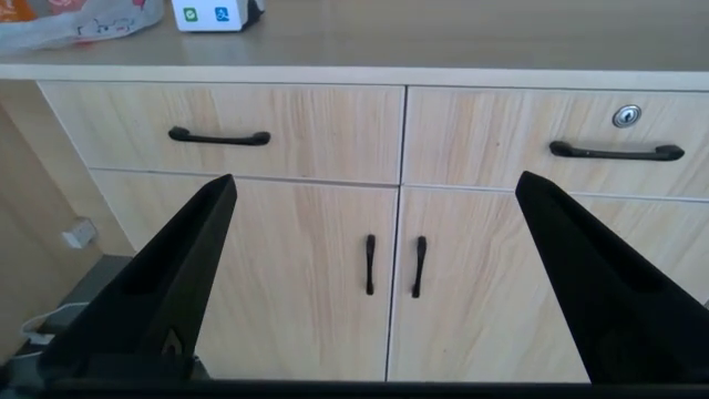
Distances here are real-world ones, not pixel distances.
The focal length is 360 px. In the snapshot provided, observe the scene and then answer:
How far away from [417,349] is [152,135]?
62.0 centimetres

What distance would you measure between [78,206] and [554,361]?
1.500m

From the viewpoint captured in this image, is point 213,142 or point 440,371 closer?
point 213,142

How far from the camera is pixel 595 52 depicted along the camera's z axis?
1.318 ft

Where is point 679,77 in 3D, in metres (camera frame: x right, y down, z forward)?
(0.321, -0.119, 0.359)

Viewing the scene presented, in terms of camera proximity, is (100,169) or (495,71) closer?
(495,71)

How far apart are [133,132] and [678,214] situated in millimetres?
722

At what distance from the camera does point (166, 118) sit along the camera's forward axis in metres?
0.447

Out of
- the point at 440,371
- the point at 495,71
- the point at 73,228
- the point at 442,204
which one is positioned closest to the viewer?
the point at 495,71

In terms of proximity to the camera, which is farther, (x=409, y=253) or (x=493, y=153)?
(x=409, y=253)

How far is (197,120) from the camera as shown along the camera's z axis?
0.444 m

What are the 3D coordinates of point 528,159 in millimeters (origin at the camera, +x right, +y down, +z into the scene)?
(215, -48, 443)

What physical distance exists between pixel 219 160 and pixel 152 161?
9.8cm

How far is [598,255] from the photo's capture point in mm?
85

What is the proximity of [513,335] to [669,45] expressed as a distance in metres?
0.520

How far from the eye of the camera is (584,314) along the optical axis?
3.46 inches

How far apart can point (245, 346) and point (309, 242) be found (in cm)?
40.3

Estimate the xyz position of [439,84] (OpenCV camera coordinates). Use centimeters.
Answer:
(9.2, -12.0, 38.6)

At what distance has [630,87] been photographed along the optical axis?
0.367m

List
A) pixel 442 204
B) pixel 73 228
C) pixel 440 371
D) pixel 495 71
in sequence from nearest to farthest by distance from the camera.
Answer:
pixel 495 71, pixel 442 204, pixel 440 371, pixel 73 228

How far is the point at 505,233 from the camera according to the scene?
534 millimetres

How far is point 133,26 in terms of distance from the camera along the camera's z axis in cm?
50.6

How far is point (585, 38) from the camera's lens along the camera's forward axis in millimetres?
438
